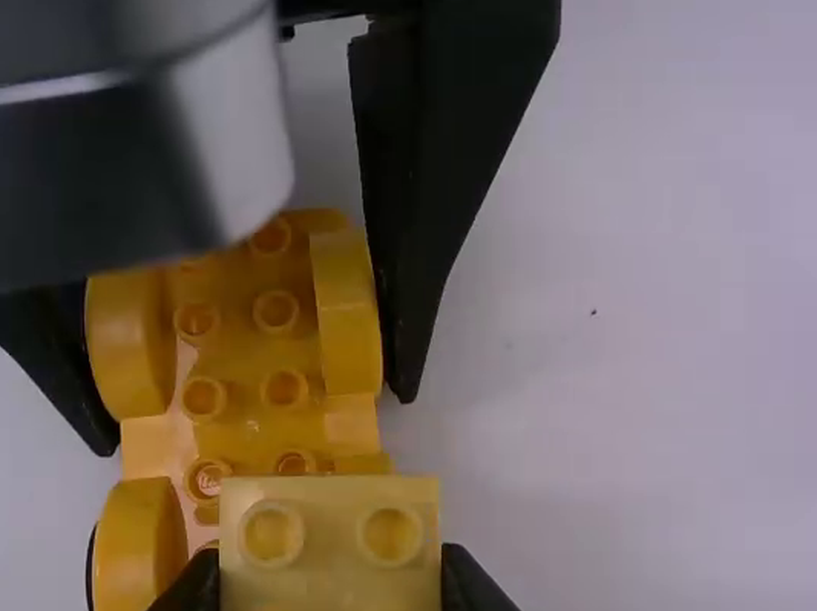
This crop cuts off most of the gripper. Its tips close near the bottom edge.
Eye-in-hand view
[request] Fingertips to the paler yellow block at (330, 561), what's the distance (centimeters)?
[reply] 0.8 centimeters
